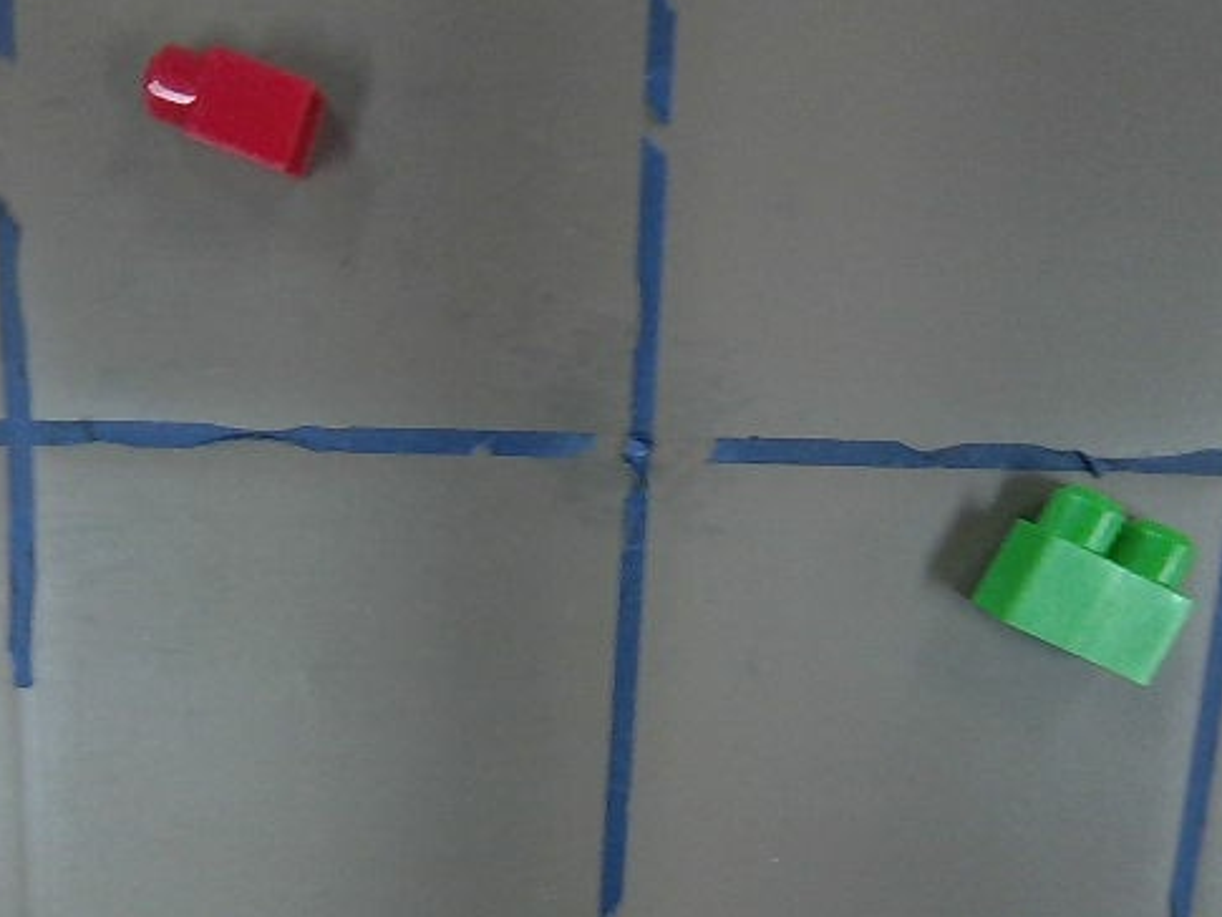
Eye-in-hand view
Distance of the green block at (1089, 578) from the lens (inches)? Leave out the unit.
17.0

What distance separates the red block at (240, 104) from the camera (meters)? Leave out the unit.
0.395

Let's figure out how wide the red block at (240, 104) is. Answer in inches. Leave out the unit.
1.2

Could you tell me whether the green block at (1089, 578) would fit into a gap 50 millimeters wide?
No

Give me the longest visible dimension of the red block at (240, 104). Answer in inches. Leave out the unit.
2.4

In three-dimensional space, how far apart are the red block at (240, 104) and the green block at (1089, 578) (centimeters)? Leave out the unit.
34.6

